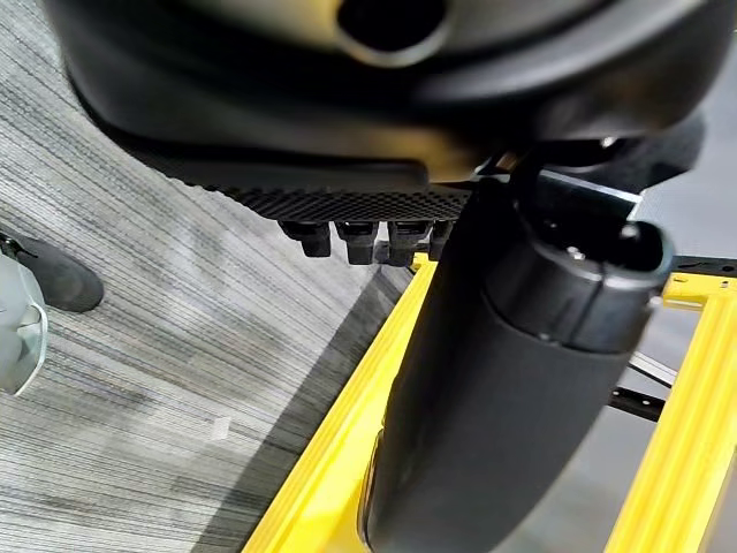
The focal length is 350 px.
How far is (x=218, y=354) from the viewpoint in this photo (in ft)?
1.909

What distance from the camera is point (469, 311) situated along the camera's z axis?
0.068 m

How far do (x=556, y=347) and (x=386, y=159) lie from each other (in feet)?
0.146

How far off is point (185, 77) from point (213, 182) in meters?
0.024

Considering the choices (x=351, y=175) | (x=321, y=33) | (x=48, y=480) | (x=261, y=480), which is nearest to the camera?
(x=321, y=33)

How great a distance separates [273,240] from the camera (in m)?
0.597

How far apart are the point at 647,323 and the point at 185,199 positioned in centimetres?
57.7

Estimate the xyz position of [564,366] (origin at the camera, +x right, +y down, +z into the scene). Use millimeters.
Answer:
(33, 14, 65)

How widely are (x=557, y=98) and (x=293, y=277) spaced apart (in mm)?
618

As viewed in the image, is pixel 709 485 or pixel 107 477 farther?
pixel 107 477

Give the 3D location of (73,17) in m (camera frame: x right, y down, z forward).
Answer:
(-0.039, -0.035, 0.042)

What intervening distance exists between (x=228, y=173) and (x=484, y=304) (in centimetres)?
5.2

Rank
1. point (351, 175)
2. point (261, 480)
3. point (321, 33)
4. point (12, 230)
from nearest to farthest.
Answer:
point (321, 33)
point (351, 175)
point (12, 230)
point (261, 480)

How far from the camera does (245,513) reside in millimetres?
673

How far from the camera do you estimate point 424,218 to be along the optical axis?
0.106 m

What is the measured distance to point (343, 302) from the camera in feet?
2.337

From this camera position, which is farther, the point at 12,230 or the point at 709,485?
the point at 12,230

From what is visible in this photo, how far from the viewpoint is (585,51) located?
0.134 feet

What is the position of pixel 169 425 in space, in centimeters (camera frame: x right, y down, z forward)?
(-34.5, 21.0, 55.9)

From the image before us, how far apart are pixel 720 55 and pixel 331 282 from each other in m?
0.660

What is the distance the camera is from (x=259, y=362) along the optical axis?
62.9 centimetres

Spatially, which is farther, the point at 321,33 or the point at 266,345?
the point at 266,345

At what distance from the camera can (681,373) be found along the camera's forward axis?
349 millimetres
